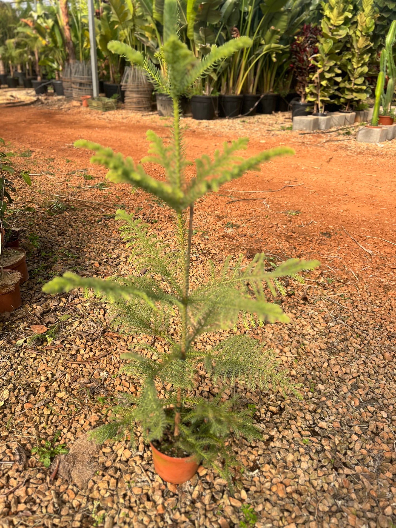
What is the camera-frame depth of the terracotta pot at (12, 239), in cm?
263.8
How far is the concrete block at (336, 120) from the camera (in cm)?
680.1
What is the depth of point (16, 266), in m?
2.410
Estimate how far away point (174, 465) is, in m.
1.411
